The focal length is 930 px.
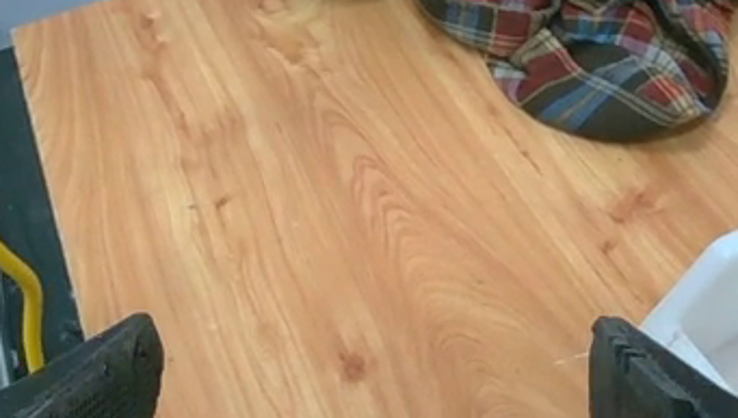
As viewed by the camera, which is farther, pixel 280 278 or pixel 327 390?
pixel 280 278

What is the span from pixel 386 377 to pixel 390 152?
0.143m

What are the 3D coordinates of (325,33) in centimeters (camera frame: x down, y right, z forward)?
(-11.2, -2.7, 59.9)

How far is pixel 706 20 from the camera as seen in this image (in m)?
0.521

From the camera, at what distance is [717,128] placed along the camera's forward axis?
1.669ft

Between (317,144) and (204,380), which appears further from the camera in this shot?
(317,144)

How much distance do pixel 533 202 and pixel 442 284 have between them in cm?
7.1

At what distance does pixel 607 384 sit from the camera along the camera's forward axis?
13.3 centimetres

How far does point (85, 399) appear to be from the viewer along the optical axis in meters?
0.116

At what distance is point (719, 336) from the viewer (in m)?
0.410

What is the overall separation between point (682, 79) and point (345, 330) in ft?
0.747

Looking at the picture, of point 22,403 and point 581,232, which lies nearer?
point 22,403

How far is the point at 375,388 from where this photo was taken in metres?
0.432

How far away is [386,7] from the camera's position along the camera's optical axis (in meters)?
0.607

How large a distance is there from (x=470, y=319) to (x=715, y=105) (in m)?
0.189

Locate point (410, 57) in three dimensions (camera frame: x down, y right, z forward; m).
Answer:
(-0.093, 0.026, 0.576)

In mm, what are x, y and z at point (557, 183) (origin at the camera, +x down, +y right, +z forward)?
(-14, 102, 498)

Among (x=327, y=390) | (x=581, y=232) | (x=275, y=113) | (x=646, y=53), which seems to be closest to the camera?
(x=327, y=390)

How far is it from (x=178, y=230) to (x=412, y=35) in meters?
0.195

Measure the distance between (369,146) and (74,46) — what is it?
8.78 inches

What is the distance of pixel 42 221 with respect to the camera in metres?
0.533

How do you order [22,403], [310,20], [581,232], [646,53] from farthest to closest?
[310,20]
[646,53]
[581,232]
[22,403]

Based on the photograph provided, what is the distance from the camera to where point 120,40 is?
0.618 m
